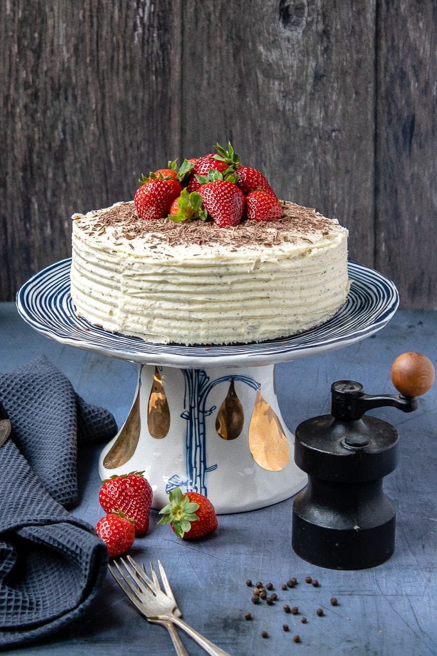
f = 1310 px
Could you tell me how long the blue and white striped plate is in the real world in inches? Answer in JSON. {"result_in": 11.3}
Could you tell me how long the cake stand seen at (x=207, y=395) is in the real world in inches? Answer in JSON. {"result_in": 11.5}
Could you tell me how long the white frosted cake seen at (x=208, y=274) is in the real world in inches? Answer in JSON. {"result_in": 8.4}
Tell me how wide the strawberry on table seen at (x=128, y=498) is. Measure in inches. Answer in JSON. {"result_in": 1.6}
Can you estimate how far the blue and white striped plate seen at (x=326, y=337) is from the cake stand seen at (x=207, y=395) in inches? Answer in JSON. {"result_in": 4.8}
